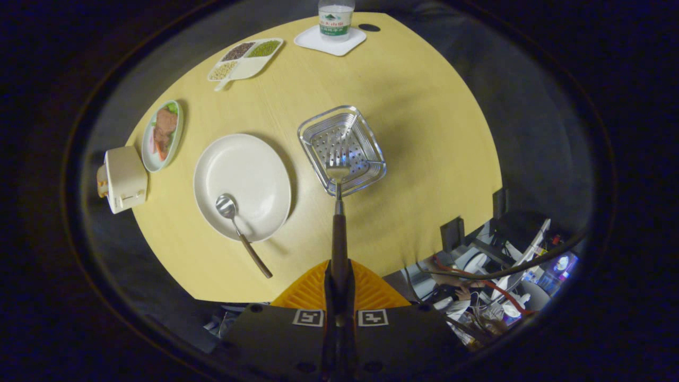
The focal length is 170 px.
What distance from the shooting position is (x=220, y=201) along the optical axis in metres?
0.263

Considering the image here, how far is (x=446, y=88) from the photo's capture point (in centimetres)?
24.0

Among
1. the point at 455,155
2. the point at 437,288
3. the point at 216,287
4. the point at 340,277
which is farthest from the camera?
the point at 437,288

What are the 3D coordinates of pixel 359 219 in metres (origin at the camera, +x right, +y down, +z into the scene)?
(0.029, 0.044, 0.301)

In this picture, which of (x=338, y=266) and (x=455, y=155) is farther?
(x=455, y=155)

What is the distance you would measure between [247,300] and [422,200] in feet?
1.676

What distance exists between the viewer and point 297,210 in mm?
289

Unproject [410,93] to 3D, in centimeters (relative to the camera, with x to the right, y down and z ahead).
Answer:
(12.5, -22.2, 24.9)

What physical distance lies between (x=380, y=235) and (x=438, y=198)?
139mm

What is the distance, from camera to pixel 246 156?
9.95 inches

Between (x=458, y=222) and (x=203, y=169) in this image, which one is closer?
(x=203, y=169)

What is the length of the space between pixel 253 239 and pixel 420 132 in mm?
369

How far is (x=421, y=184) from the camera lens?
0.290 m

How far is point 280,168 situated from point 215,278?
1.279 feet

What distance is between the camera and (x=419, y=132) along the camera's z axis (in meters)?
0.268

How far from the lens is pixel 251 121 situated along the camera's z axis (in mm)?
248

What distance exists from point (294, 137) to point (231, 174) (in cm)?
13.5

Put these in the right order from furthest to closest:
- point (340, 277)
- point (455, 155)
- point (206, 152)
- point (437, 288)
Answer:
point (437, 288)
point (455, 155)
point (206, 152)
point (340, 277)

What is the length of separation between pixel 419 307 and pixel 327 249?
25.9cm

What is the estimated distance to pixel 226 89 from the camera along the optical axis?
0.223 meters

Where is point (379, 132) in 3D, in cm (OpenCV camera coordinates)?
(6.0, -12.5, 26.8)

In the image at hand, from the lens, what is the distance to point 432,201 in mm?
298

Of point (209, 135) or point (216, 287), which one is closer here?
point (209, 135)
